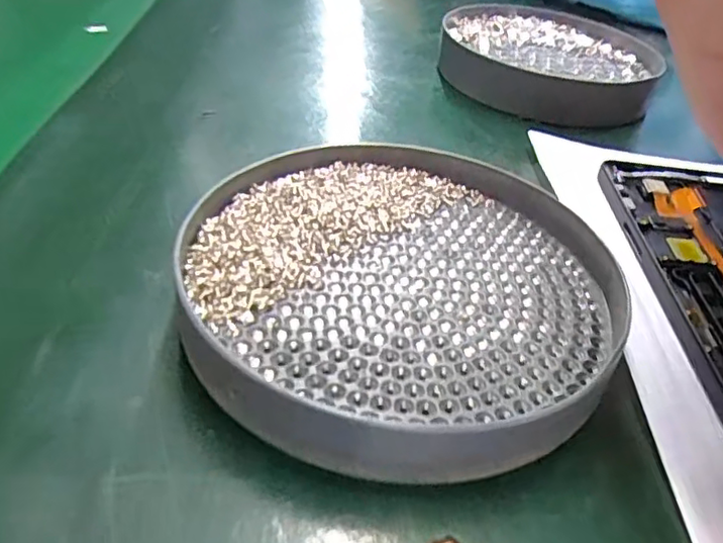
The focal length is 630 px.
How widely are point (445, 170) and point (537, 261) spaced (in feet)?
0.154

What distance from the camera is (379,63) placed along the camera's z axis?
1.051 ft

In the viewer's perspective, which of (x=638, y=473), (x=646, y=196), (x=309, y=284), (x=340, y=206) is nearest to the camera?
(x=638, y=473)

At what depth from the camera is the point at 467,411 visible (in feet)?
0.453

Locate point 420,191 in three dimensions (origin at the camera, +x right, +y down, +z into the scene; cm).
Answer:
(1.9, -2.6, 20.4)

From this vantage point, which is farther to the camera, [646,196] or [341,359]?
[646,196]

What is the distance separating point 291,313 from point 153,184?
8.5 cm

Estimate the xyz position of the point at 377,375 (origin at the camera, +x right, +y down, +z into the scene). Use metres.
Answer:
(0.004, 0.023, 0.143)

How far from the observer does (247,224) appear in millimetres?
176

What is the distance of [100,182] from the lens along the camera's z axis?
214mm

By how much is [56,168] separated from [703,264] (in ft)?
0.704

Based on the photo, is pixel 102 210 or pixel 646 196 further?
pixel 646 196

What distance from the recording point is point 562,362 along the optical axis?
0.497 ft

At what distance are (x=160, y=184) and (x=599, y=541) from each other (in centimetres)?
16.7

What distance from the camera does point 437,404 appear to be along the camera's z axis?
0.138 metres

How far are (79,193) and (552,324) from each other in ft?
0.501

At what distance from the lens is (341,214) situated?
0.610 feet

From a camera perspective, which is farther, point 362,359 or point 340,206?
point 340,206

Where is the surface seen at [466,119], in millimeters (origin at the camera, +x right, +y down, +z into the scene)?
(47, -68, 279)

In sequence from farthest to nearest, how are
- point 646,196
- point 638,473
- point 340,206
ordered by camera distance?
point 646,196, point 340,206, point 638,473

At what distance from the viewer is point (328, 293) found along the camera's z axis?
0.535ft

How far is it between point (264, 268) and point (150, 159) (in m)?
0.084

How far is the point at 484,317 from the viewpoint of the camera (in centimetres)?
16.2
